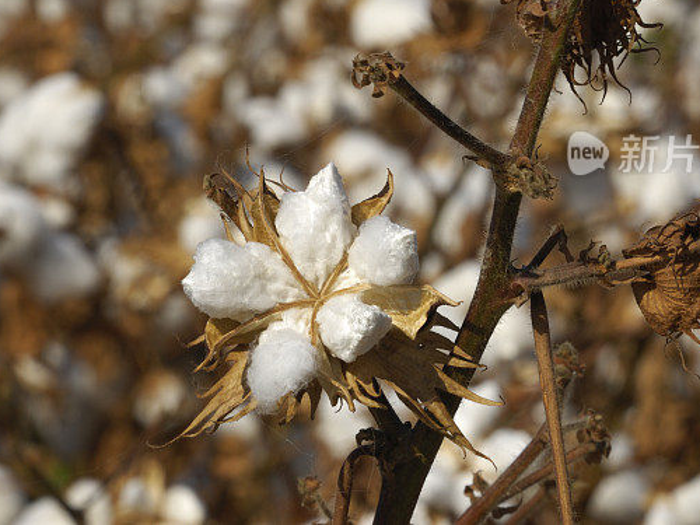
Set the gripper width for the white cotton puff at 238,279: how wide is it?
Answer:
About 2.2 centimeters.
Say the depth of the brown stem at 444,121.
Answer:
About 49.2 centimeters from the camera.
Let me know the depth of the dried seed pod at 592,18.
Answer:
It's about 52.1 centimeters away.
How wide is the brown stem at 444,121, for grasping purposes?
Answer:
It's about 0.4 centimeters across.
